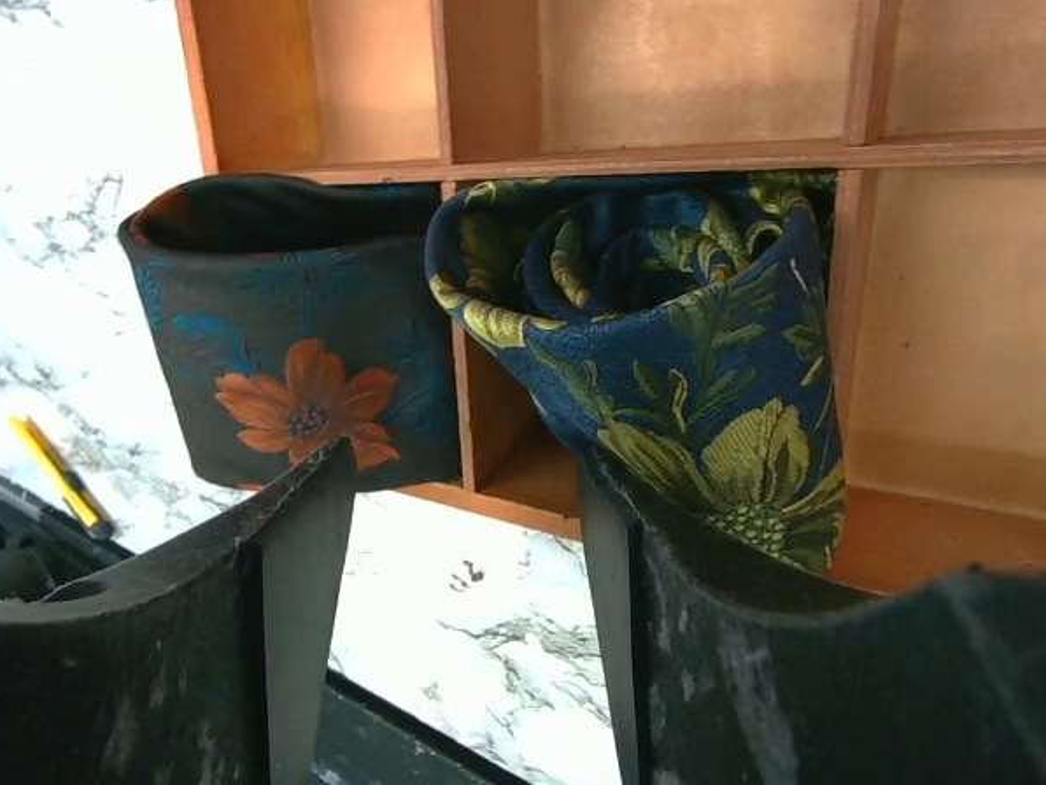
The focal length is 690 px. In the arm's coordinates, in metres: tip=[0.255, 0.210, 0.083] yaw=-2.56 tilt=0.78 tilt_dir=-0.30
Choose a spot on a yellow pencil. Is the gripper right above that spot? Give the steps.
Yellow pencil: at (77, 496)
Spot straight below the gripper: (595, 375)
Gap right in the image ~ -0.333 m
Gap up in the image ~ -0.127 m
Image right, in the arm's axes = (cos(yaw), sin(yaw)) = (cos(-2.56), sin(-2.56)) = (-0.836, -0.549)
Image up, in the arm's axes = (-sin(yaw), cos(yaw)) = (0.549, -0.836)
Move = gap right * image right + gap up * image up = -0.333 * (-0.836, -0.549) + (-0.127) * (0.549, -0.836) = (0.209, 0.289) m
Goal = tip + move = (0.255, 0.210) + (0.209, 0.289) = (0.464, 0.499) m
Length of the move = sqrt(0.209**2 + 0.289**2) = 0.357 m
Lined up (within 0.02 m)? 0.357 >= 0.02, so no
